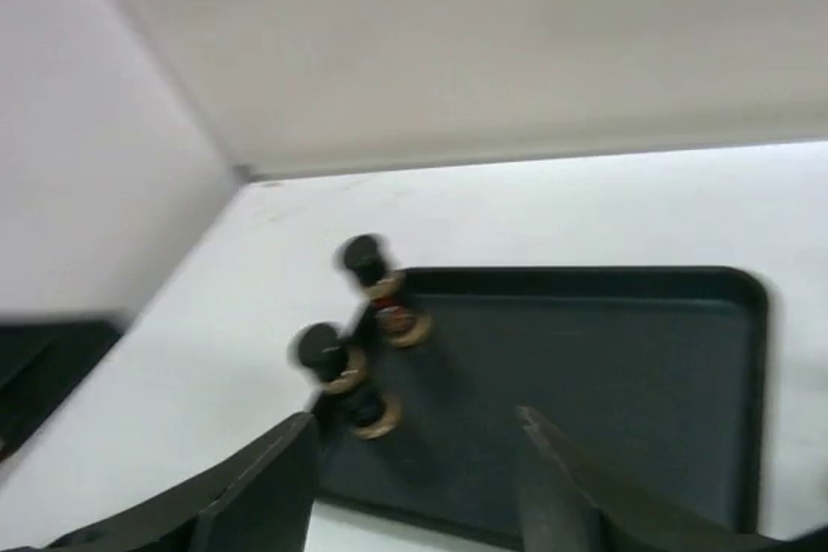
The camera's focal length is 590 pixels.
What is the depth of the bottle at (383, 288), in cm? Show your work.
Actual size ≈ 11.1 cm
Endpoints: (352, 238), (417, 343)
Apparent size = sqrt((417 - 352)^2 + (343 - 238)^2) = 123 px
Distance = focal length * actual size / apparent size = 590 * 11.1 / 123 = 53.2 cm
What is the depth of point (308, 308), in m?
0.630
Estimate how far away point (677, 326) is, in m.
0.446
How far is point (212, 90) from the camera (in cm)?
79.5
